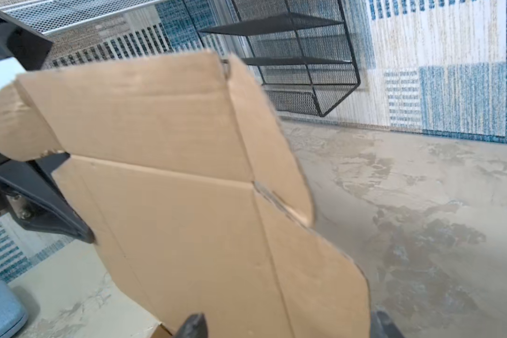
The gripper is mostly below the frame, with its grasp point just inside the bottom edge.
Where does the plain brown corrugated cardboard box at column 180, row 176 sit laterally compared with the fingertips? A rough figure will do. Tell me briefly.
Just about 5 centimetres left.
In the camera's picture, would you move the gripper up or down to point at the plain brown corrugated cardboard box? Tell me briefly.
The gripper should go up.
